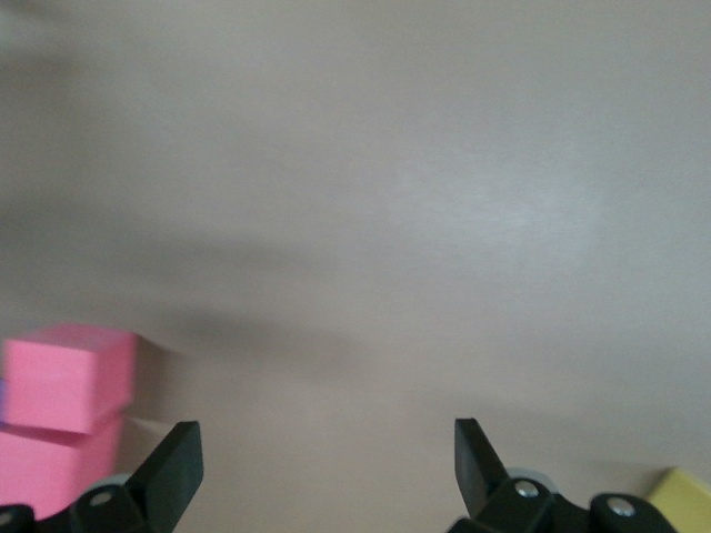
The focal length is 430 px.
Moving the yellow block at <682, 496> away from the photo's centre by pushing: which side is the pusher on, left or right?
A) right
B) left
B
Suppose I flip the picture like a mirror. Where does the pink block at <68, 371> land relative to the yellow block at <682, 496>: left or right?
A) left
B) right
B
